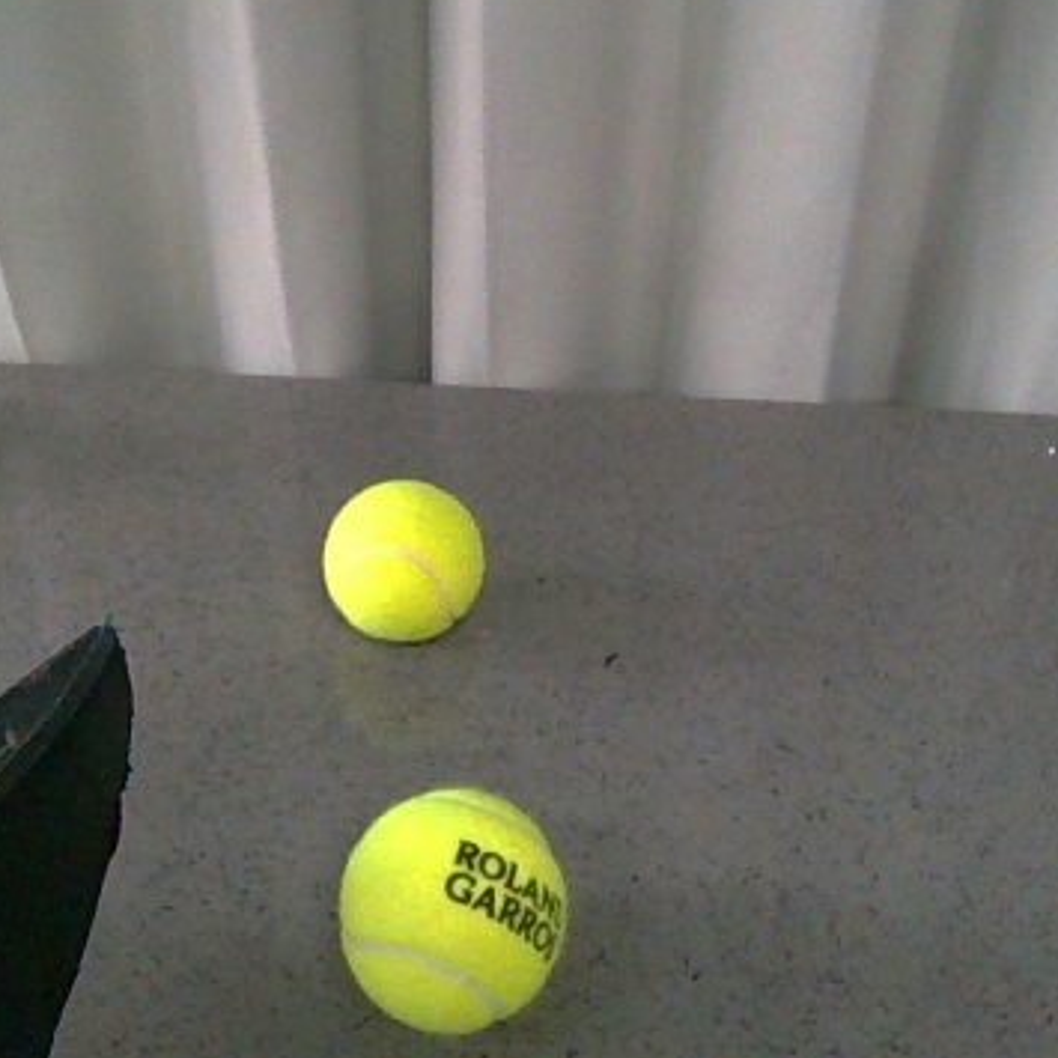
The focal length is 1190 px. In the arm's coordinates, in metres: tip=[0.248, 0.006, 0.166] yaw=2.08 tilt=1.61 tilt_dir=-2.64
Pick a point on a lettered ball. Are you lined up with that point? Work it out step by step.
Lettered ball: at (451, 907)
Where the gripper would land if lowered vertically: below the image
Offset right in the image ≈ -0.027 m
Offset up in the image ≈ 0.148 m
Image right, in the arm's axes = (cos(yaw), sin(yaw)) = (cos(2.08), sin(2.08)) = (-0.487, 0.873)
Image up, in the arm's axes = (-sin(yaw), cos(yaw)) = (-0.873, -0.487)
Move = offset right * image right + offset up * image up = -0.027 * (-0.487, 0.873) + 0.148 * (-0.873, -0.487) = (-0.116, -0.096) m
Target = tip + move = (0.248, 0.006) + (-0.116, -0.096) = (0.132, -0.090) m
Length of the move = sqrt((-0.116)^2 + (-0.096)^2) = 0.151 m
Lined up (within 0.02 m)? 0.151 >= 0.02, so no
